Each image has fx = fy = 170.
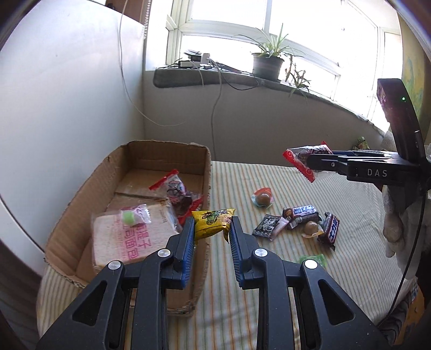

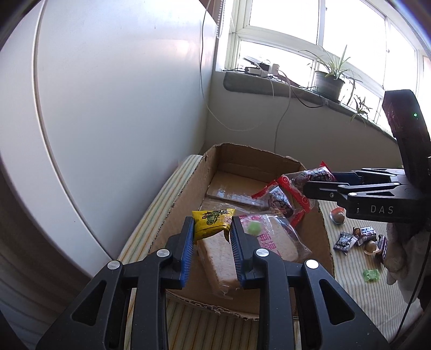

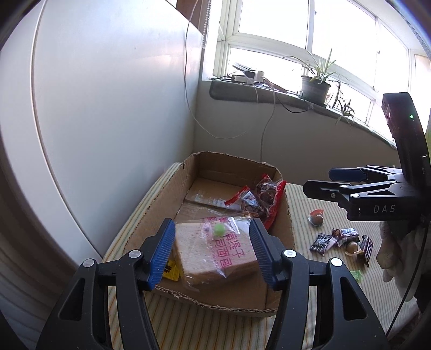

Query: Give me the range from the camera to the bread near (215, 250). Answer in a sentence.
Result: From where the picture was taken, the bread near (215, 250) is about 0.173 metres away.
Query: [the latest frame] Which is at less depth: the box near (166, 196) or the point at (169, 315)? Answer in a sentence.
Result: Measured from the camera, the closer of the box near (166, 196) and the point at (169, 315) is the point at (169, 315).
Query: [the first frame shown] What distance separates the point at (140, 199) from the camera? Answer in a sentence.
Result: The depth of the point at (140, 199) is 0.253 metres.
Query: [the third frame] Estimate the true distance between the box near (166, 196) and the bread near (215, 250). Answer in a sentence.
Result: As the crow flies, the box near (166, 196) to the bread near (215, 250) is 0.102 metres.
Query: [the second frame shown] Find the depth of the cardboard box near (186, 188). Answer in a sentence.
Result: The camera sees the cardboard box near (186, 188) at a depth of 0.192 metres.
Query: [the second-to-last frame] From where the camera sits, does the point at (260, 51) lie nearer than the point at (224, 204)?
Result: No.
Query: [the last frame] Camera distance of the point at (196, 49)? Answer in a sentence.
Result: The point at (196, 49) has a depth from the camera of 0.448 metres.
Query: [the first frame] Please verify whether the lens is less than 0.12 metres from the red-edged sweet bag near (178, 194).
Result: No.
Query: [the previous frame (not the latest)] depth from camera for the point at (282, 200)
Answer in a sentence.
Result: The camera is separated from the point at (282, 200) by 0.224 metres.
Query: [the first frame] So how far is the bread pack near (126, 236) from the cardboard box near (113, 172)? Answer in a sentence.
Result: The estimated distance from the cardboard box near (113, 172) to the bread pack near (126, 236) is 0.146 metres.
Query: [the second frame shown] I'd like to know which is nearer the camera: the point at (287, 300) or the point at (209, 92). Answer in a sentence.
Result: Looking at the point at (287, 300) and the point at (209, 92), the camera sits closer to the point at (287, 300).
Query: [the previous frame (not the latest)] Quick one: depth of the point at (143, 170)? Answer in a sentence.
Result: Relative to the camera, the point at (143, 170) sits at a depth of 0.243 metres.
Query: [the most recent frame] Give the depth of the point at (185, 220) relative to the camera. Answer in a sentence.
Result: Measured from the camera, the point at (185, 220) is 0.253 metres away.
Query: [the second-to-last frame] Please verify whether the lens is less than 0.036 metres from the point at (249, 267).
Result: No.
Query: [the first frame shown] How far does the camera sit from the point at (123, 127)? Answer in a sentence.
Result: The range from the camera to the point at (123, 127) is 0.454 metres.
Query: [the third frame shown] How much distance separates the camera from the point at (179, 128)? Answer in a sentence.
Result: The range from the camera to the point at (179, 128) is 0.492 metres.
